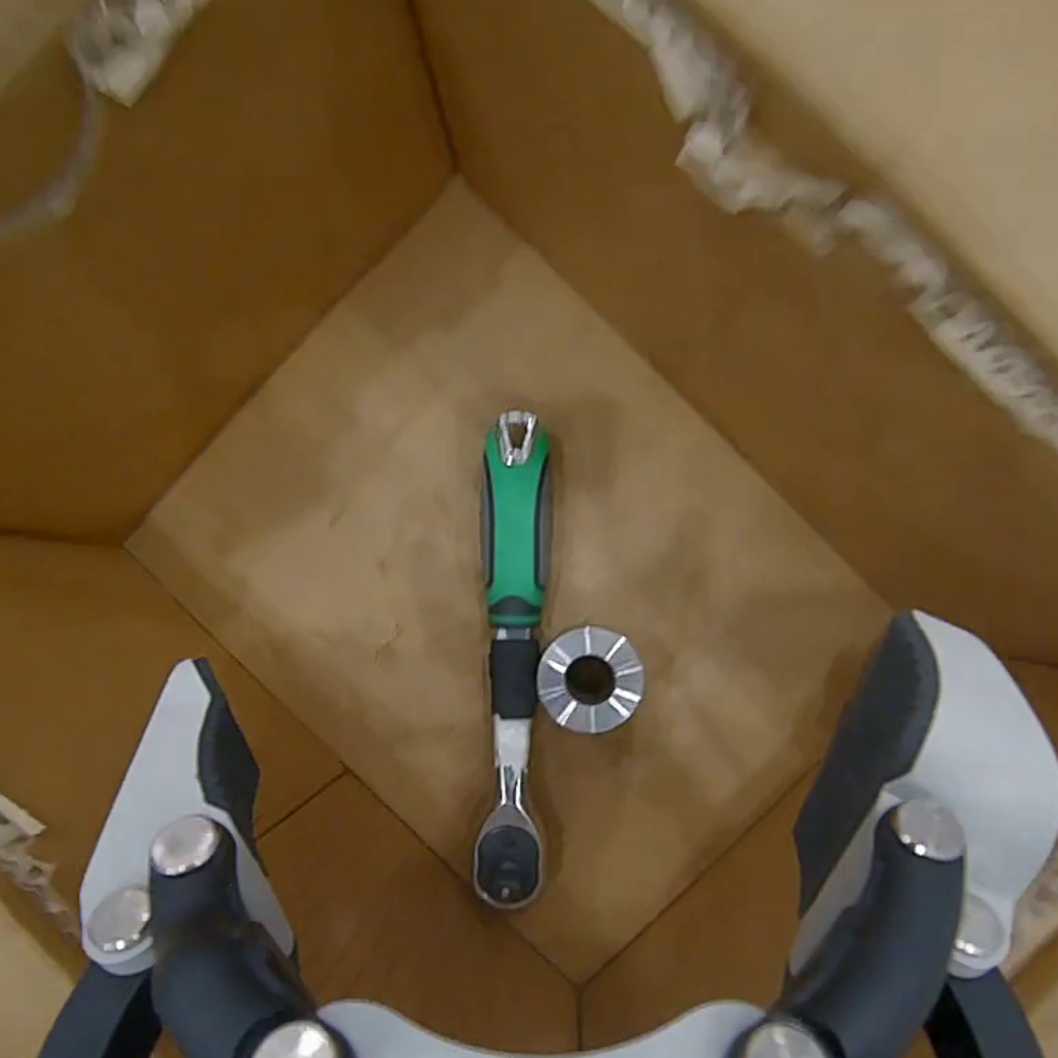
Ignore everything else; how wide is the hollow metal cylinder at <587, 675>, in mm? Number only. 40
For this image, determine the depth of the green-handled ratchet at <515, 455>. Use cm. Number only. 26.8
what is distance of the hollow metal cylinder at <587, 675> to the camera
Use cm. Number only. 25.1
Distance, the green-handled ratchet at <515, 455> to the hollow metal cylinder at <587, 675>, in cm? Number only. 9.3
